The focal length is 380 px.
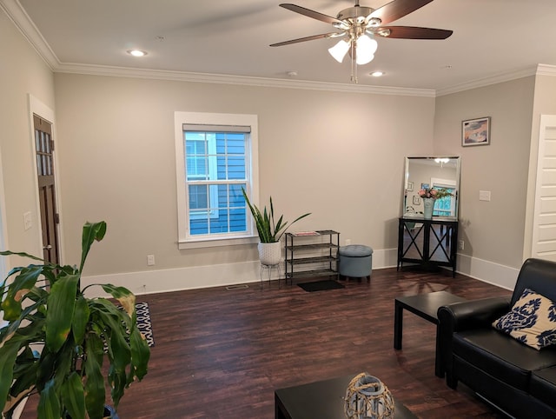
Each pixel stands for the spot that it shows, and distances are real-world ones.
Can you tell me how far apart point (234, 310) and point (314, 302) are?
0.92 metres

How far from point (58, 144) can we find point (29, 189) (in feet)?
4.69

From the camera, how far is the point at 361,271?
5.04 m

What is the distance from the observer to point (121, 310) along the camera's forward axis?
156 centimetres

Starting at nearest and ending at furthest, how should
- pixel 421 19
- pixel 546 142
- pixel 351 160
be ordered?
pixel 421 19 < pixel 546 142 < pixel 351 160

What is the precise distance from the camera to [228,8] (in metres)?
2.65

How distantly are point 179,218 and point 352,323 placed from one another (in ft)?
7.72

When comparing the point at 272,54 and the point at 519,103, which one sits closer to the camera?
the point at 272,54

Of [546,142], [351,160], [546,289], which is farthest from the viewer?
[351,160]

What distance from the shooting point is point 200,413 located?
2.37 m

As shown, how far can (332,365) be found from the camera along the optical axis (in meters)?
2.94

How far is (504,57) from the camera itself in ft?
12.9

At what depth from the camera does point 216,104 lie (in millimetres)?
4688

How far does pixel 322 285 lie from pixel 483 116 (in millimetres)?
3021

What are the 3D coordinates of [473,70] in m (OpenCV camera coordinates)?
(2.28, -1.62, 4.48)

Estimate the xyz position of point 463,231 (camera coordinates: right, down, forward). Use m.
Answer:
(2.59, 0.31, 5.35)

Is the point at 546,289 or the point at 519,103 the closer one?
the point at 546,289

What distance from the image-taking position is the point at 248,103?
4.83 metres

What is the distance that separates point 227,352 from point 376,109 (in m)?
3.93

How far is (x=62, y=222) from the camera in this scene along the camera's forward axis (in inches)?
164

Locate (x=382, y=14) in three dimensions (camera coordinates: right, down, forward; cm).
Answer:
(60, -112, 220)

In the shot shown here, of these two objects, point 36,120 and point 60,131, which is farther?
point 60,131

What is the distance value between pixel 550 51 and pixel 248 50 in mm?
2934
